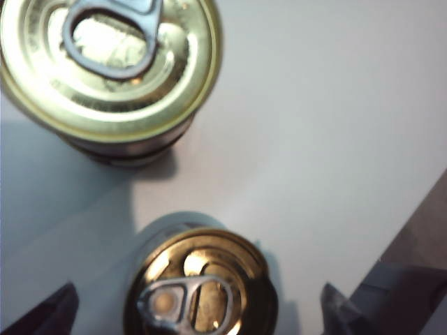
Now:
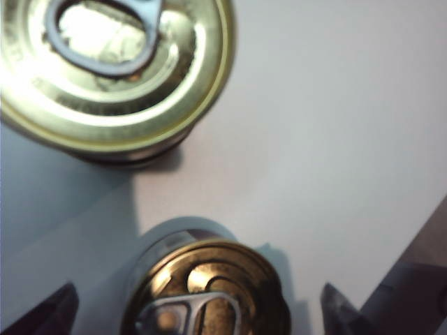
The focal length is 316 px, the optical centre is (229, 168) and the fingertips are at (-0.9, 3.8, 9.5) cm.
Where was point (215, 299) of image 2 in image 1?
[209, 281]
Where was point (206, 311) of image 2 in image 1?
[201, 293]
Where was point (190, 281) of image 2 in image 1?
[186, 265]
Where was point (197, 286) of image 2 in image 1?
[192, 270]
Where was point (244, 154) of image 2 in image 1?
[237, 154]
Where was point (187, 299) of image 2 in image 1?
[184, 281]
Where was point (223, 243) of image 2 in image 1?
[216, 231]
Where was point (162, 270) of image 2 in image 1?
[161, 255]
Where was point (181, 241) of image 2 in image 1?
[178, 230]
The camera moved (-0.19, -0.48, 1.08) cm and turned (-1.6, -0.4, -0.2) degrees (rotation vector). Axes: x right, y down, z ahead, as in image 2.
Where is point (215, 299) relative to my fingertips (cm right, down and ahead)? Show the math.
In image 1: (209, 281)
Lens distortion: small
Without the rotation = (209, 281) rotated by (1.6, 0.4, 0.2) degrees = (211, 271)
Parallax in y = 271 − 299 = -28 px
Pixels from centre = 271 − 168 = 103 px
Depth = (focal length × move down − pixels from centre × move ahead) / parallax = (316 × (-0.48) − 103 × 1.08) / (-28) = (-151.68 − 111.24) / (-28) = -262.92 / (-28) = 9.4 cm
Right of the camera = (x − centre x) × depth / focal length = (215 − 229) × 9.4 / 316 = -0.4 cm
Down from the camera = (y − centre y) × depth / focal length = (299 − 168) × 9.4 / 316 = 3.9 cm
Offset = (right, down, depth) − fingertips = (-0.4, 3.9, 9.4) − (-0.9, 3.8, 9.5) = (0.5, 0.1, -0.1) cm
Between the fingers? yes
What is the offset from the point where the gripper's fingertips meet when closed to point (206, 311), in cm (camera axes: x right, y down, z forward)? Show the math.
In image 1: (201, 293)
Lens distortion: small
Without the rotation = (201, 293) rotated by (1.6, 0.4, 0.2) degrees = (203, 283)
Parallax in y = 283 − 311 = -28 px
Pixels from centre = 283 − 168 = 115 px
Depth = (focal length × move down − pixels from centre × move ahead) / parallax = (316 × (-0.48) − 115 × 1.08) / (-28) = (-151.68 − 124.2) / (-28) = -275.88 / (-28) = 9.9 cm
Right of the camera = (x − centre x) × depth / focal length = (206 − 229) × 9.9 / 316 = -0.7 cm
Down from the camera = (y − centre y) × depth / focal length = (311 − 168) × 9.9 / 316 = 4.5 cm
Offset = (right, down, depth) − fingertips = (-0.7, 4.5, 9.9) − (-0.9, 3.8, 9.5) = (0.2, 0.7, 0.4) cm
Between the fingers? yes
